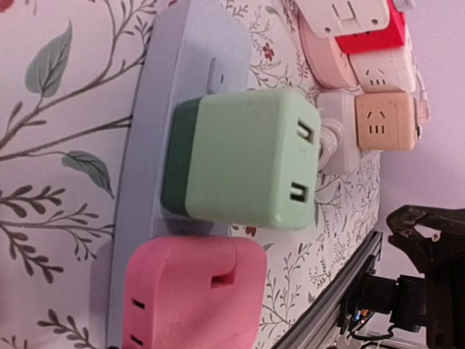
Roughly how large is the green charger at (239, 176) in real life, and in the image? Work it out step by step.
Real span ≈ 3.9 cm
Endpoints: (235, 223), (248, 91)
Span in pixels = sqrt((248 - 235)^2 + (223 - 91)^2) = 133 px
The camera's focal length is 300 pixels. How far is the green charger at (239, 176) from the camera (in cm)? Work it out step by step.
Distance = focal length * real span / span in pixels = 300 * 3.9 / 133 = 8.8 cm
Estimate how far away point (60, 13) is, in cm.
8.7
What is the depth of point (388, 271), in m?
0.66
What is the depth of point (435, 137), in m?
0.52
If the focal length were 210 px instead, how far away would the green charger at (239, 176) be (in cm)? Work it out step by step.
Distance = focal length * real span / span in pixels = 210 * 3.9 / 133 = 6.2 cm
